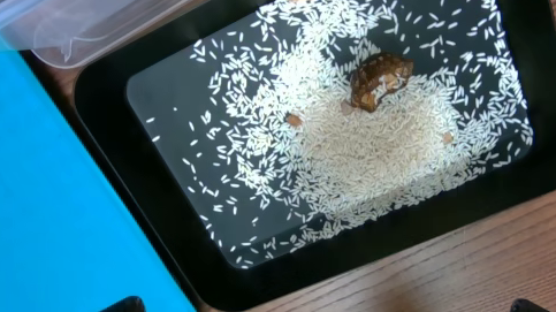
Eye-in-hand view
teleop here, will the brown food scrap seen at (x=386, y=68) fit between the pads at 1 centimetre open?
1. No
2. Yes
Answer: 1
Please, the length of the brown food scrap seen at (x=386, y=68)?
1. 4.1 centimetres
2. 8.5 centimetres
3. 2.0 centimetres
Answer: 1
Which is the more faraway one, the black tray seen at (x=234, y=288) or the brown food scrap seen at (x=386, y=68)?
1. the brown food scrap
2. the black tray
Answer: 2
